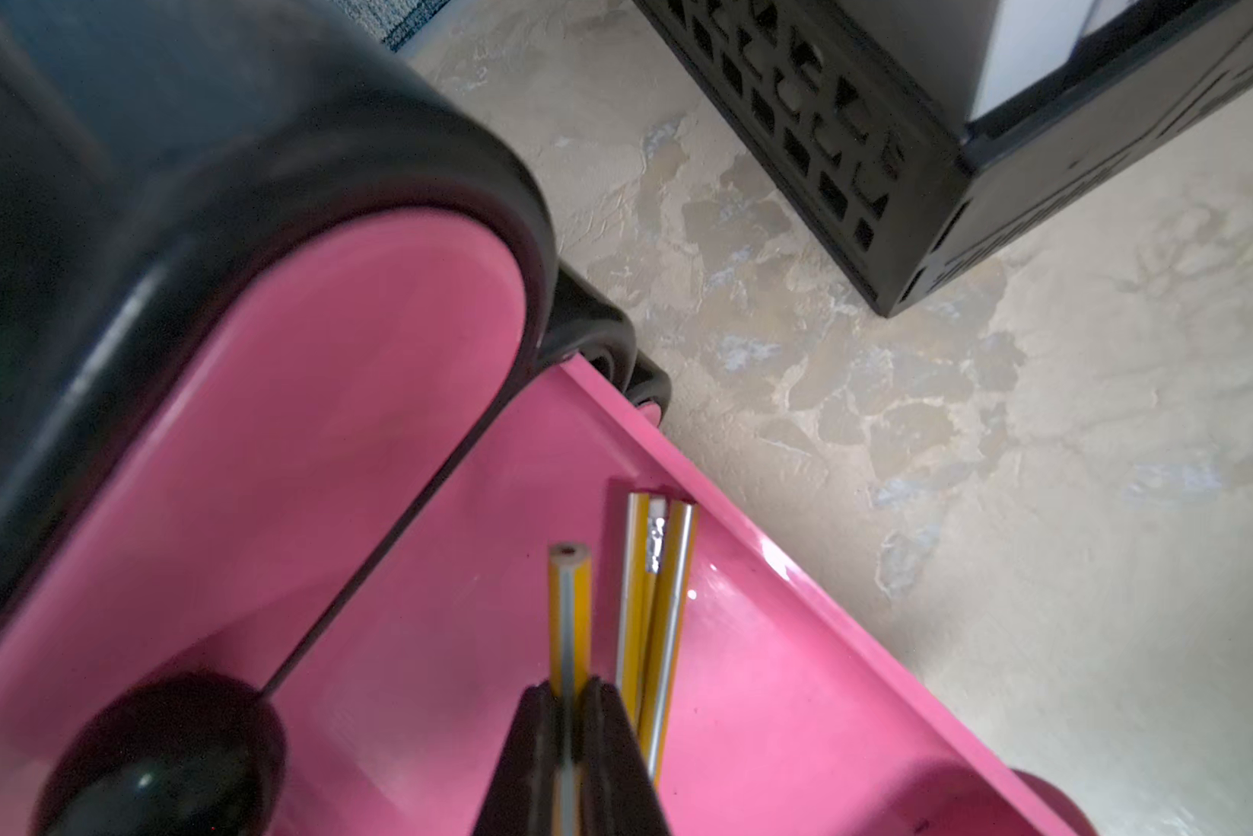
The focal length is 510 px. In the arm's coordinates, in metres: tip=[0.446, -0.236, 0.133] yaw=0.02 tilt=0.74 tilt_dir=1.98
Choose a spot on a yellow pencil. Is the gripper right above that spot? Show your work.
Yellow pencil: at (567, 611)
Going straight down, the gripper lands at: (578, 712)
Offset right in the image ≈ 0.006 m (as if seen from straight overhead; perspective puts the point's pixel left of the landing spot)
Offset up in the image ≈ 0.020 m
Image right, in the arm's axes = (cos(yaw), sin(yaw)) = (cos(0.02), sin(0.02)) = (1.000, 0.020)
Image up, in the arm's axes = (-sin(yaw), cos(yaw)) = (-0.020, 1.000)
Move = offset right × image right + offset up × image up = 0.006 × (1.000, 0.020) + 0.020 × (-0.020, 1.000) = (0.006, 0.020) m
Goal = tip + move = (0.446, -0.236) + (0.006, 0.020) = (0.452, -0.216) m
Distance to move = √(0.006² + 0.020²) = 0.021 m
Lined up (within 0.02 m)? 0.021 ≥ 0.02, so no
